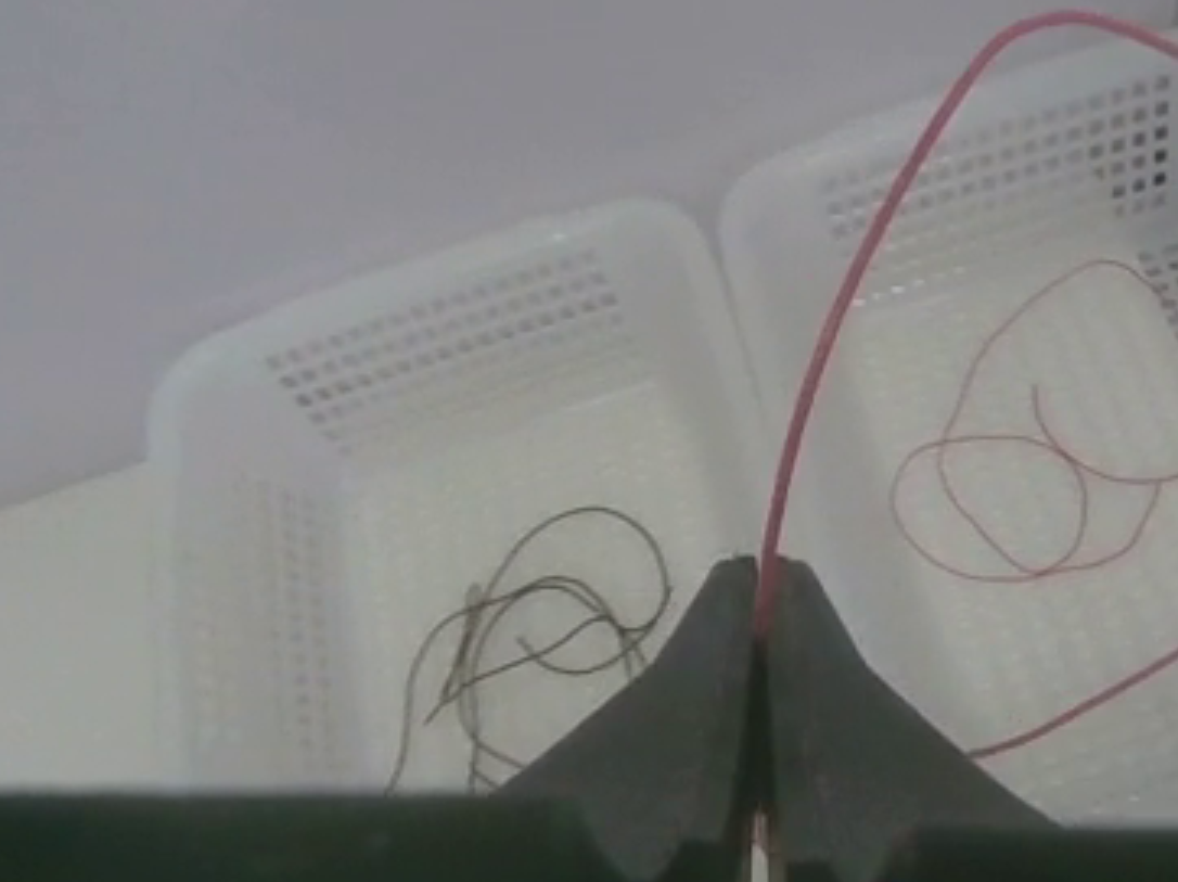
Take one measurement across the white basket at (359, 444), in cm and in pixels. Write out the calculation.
Real span: about 26.3 cm
Opposite edges: (164, 597), (753, 410)
Span in pixels = sqrt((753 - 164)^2 + (597 - 410)^2) = 618 px
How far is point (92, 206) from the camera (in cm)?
51.8
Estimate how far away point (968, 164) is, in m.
0.594
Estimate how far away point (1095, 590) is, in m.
0.568
